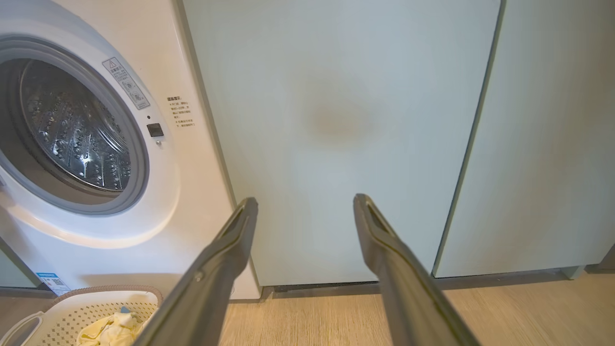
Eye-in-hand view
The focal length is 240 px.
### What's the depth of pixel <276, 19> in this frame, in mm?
~300 mm.

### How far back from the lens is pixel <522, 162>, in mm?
~399 mm.

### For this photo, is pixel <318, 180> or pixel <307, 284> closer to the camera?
Pixel <318, 180>.

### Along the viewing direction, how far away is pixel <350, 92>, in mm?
~345 mm.

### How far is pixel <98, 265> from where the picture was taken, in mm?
~545 mm.

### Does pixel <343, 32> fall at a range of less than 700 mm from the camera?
Yes.

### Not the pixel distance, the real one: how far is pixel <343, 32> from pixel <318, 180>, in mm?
~230 mm.

